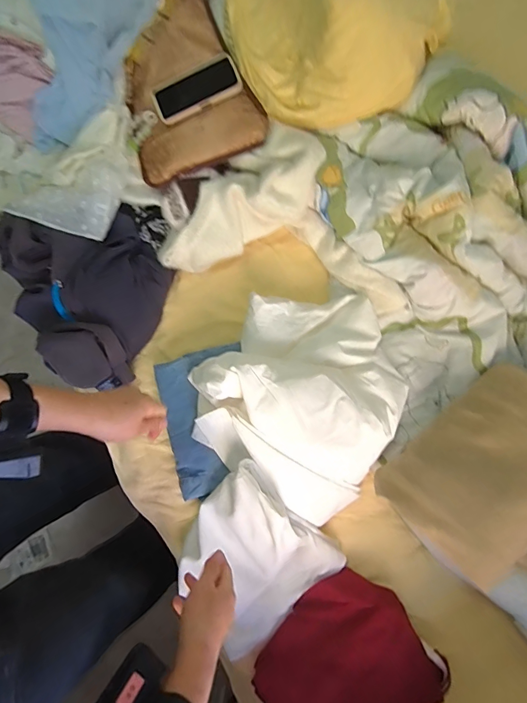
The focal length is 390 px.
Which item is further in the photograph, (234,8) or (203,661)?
(234,8)

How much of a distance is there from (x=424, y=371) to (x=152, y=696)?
59.7cm

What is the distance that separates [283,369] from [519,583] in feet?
1.524

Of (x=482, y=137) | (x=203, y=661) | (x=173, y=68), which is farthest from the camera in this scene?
(x=173, y=68)

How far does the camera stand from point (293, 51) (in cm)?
78.4

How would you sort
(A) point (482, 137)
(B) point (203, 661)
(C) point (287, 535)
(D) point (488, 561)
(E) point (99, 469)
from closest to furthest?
(B) point (203, 661) < (D) point (488, 561) < (C) point (287, 535) < (A) point (482, 137) < (E) point (99, 469)

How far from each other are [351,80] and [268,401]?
1.969 ft

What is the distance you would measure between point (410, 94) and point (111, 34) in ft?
1.960

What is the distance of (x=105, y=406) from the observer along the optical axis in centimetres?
44.1

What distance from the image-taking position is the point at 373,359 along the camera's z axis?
65.9 cm

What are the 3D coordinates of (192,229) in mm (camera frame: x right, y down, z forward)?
(-137, -235, 740)

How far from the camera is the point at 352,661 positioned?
57.4 cm

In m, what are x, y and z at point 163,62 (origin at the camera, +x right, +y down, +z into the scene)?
(-0.198, -0.574, 0.766)

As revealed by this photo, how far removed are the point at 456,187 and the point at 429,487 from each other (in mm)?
485

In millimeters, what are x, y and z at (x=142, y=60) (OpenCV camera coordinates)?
(-246, -589, 779)

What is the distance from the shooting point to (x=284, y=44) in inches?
30.76

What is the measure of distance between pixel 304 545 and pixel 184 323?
45.6 cm

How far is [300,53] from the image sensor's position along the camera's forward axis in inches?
29.70

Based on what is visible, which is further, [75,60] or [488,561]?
[75,60]

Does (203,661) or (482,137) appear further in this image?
(482,137)

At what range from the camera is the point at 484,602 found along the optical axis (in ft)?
2.038

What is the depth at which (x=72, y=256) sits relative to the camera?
0.739 meters

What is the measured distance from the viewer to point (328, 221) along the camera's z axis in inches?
28.94
